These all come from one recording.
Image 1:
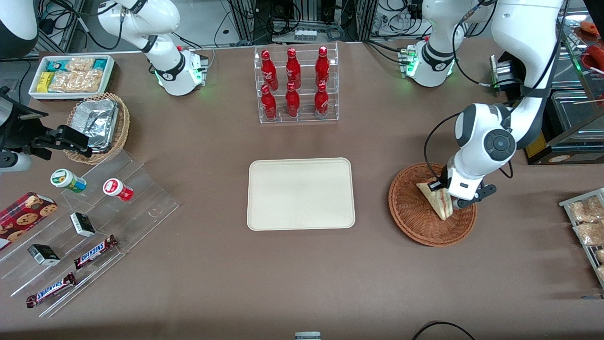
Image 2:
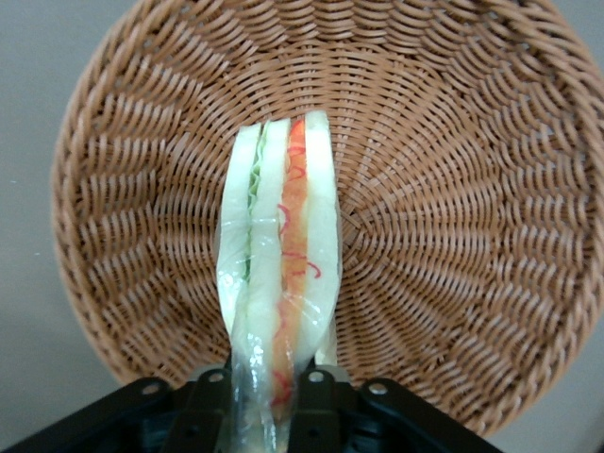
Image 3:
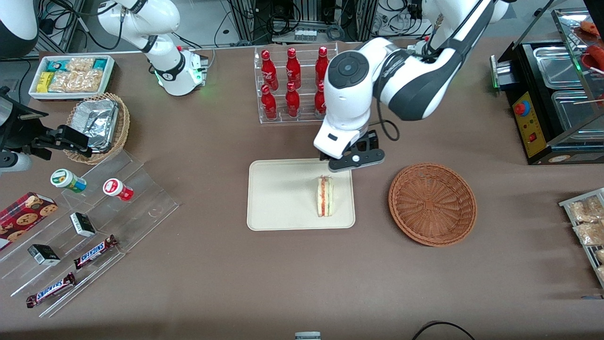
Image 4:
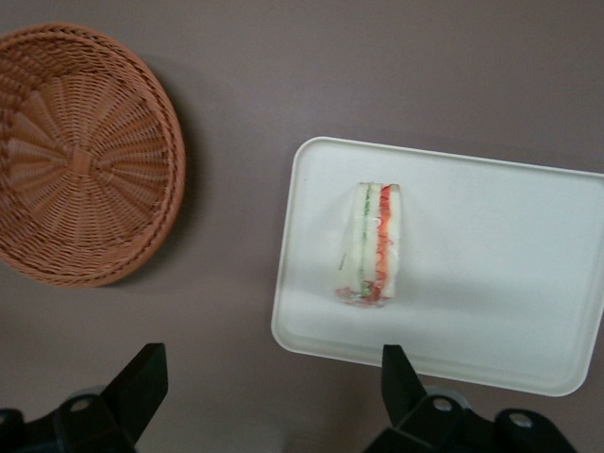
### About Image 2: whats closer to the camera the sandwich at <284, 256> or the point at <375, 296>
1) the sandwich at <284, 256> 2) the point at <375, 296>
1) the sandwich at <284, 256>

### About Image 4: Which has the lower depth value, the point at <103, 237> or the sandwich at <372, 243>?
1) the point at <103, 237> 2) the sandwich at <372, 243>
2) the sandwich at <372, 243>

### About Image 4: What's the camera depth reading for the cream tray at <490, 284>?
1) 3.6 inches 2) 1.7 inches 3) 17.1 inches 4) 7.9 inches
3) 17.1 inches

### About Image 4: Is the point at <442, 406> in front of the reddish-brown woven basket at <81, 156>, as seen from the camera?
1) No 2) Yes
2) Yes

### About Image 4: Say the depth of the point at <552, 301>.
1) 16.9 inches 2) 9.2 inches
1) 16.9 inches

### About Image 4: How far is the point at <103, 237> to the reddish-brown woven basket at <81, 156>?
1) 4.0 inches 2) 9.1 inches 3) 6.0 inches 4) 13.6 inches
1) 4.0 inches

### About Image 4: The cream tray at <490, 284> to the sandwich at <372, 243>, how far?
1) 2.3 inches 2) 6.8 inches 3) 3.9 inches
2) 6.8 inches

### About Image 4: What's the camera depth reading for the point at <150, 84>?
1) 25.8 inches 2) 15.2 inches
2) 15.2 inches

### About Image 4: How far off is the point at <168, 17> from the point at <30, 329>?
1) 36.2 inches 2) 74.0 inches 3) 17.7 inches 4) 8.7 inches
3) 17.7 inches

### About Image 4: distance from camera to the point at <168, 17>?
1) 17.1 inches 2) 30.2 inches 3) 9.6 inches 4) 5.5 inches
1) 17.1 inches

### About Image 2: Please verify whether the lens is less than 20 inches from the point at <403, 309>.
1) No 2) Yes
2) Yes

